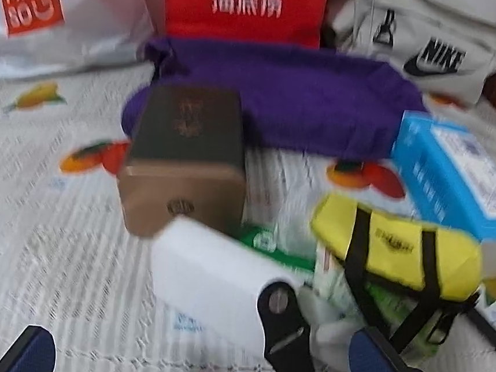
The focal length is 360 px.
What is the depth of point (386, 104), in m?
0.41
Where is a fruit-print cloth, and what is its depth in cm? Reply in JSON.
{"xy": [70, 244], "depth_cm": 24.8}
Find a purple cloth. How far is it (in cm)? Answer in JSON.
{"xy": [301, 86], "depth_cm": 42.4}
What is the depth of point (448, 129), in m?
0.28
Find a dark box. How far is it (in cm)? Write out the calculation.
Pixel: (185, 156)
Edges: (122, 162), (244, 159)
Size in pixels = √((244 - 122)² + (162 - 159)²) = 122 px
Actual size ≈ 7.7 cm
Depth = focal length · actual size / size in pixels = 360 · 7.7 / 122 = 22.7 cm
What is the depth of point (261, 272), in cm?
17.6
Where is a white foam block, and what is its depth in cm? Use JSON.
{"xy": [214, 271], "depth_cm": 17.8}
